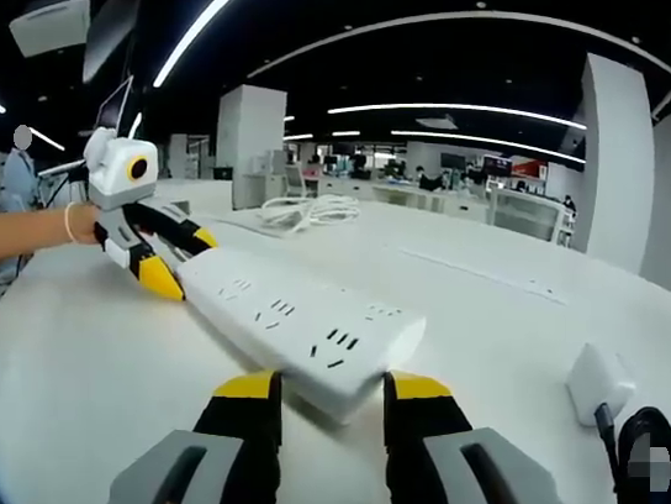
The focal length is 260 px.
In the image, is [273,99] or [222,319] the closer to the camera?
[222,319]

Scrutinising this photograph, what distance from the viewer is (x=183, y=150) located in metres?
4.617

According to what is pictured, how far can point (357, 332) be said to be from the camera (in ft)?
0.444

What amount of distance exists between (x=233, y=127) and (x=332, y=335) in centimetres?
483.8

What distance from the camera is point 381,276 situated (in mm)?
298

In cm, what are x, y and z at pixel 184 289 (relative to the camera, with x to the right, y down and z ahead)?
(-13.5, 3.3, 20.3)

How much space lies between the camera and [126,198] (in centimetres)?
21.3

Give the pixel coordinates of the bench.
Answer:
[88,360]

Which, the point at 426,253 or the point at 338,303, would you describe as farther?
the point at 426,253

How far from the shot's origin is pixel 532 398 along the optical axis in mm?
116

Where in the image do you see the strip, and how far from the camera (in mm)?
[297, 325], 144 mm

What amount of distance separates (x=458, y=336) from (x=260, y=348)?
5.93 inches

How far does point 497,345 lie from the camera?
0.567ft

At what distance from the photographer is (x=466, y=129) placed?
4.455 meters

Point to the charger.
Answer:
(595, 379)

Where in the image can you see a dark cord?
[643,460]

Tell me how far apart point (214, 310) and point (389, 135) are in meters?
5.430

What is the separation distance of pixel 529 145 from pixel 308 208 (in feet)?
18.669

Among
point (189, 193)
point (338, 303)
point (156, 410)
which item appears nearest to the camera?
point (156, 410)

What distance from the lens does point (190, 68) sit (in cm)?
311.3

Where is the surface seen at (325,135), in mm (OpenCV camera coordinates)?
(-211, -2426, 5044)
